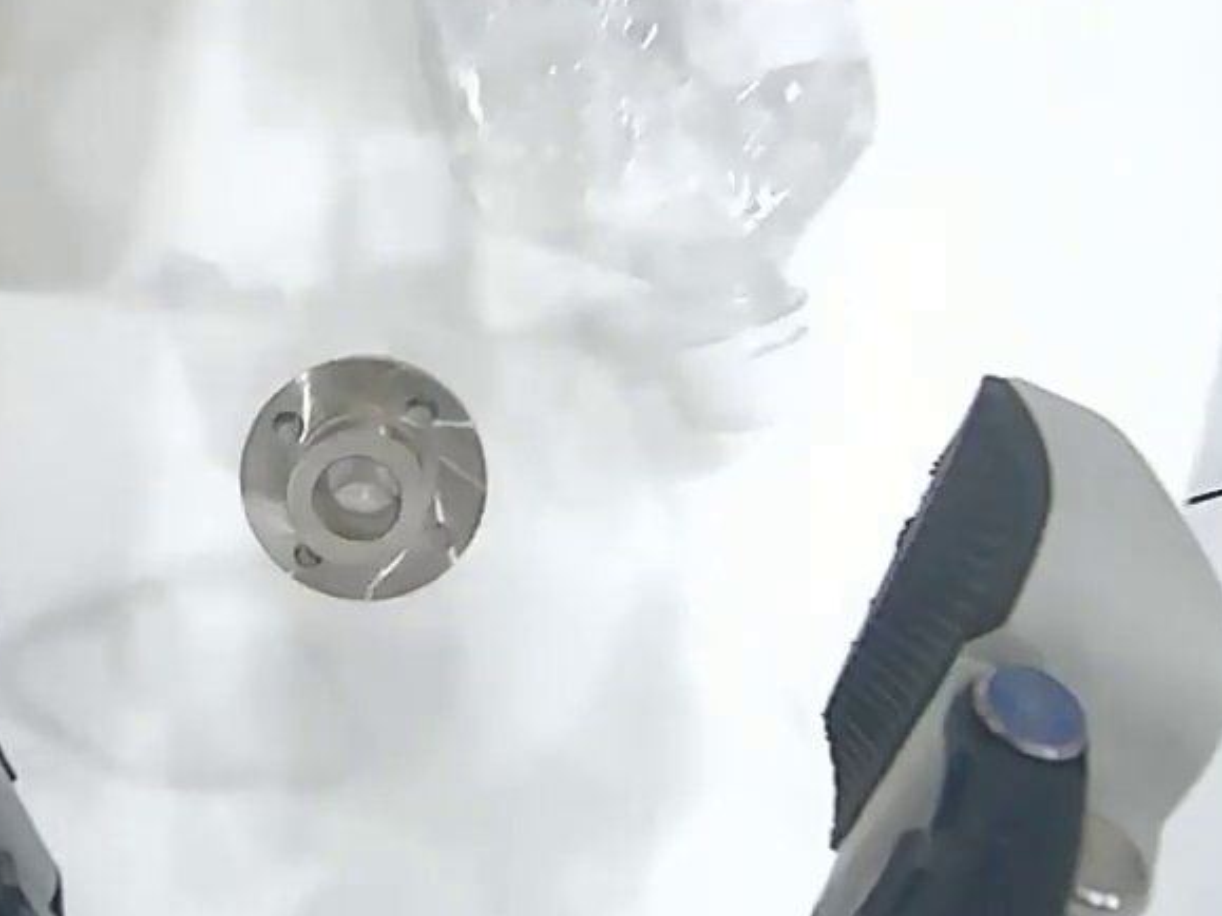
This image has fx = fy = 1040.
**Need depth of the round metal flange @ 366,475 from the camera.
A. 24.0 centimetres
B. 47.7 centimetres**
A

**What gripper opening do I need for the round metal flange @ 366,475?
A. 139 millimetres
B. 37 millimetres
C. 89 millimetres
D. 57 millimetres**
D

